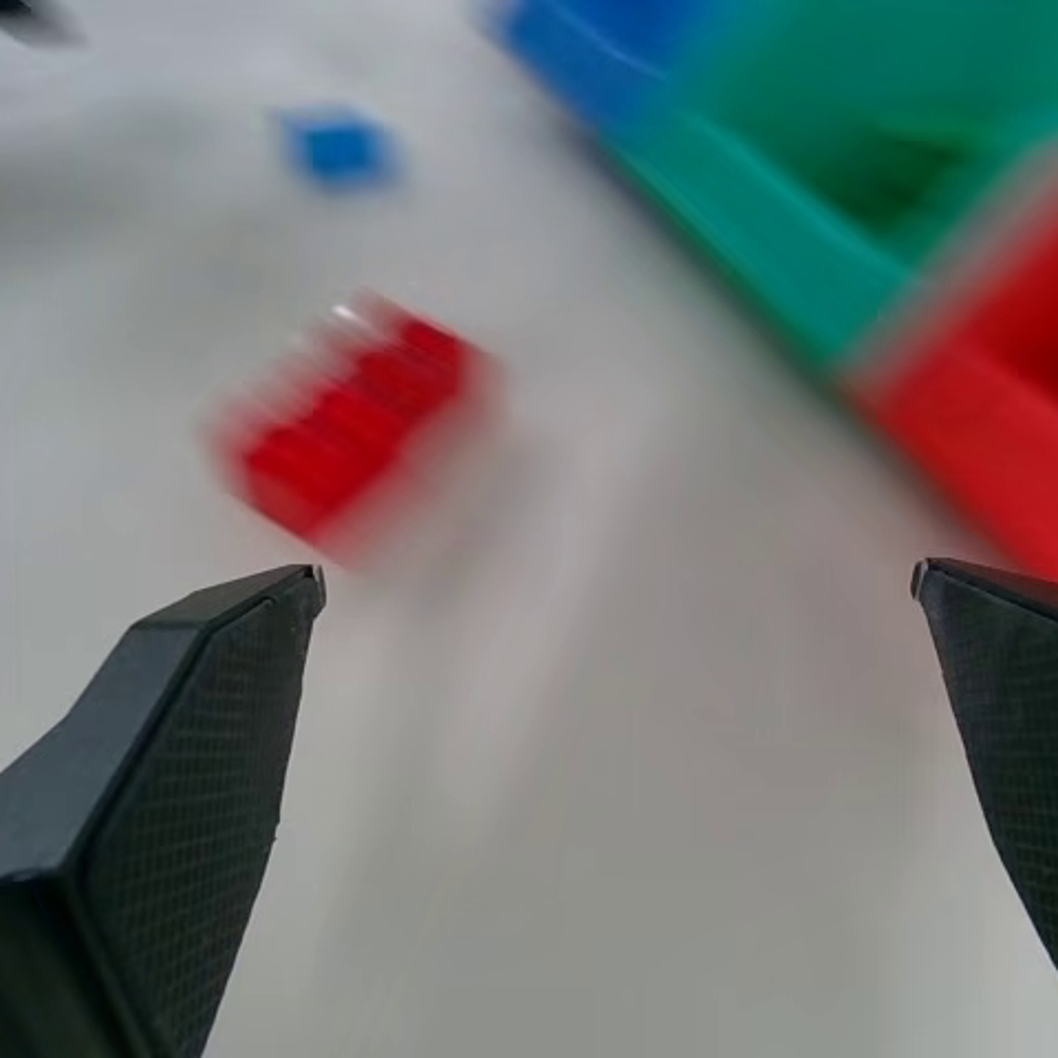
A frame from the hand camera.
A gripper closing on the blue block at (x=338, y=144) needs an opening of about 0.035 m.
In camera coordinates, the blue block at (x=338, y=144) has a depth of 0.302 m.
